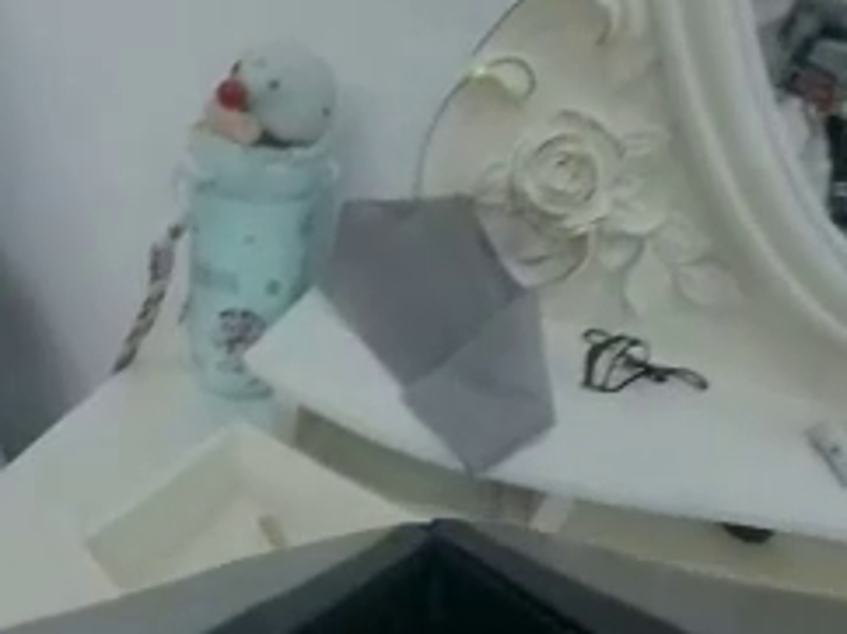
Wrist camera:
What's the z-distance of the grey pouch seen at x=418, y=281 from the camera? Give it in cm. 28.7 cm
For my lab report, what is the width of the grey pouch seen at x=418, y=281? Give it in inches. 3.2 in
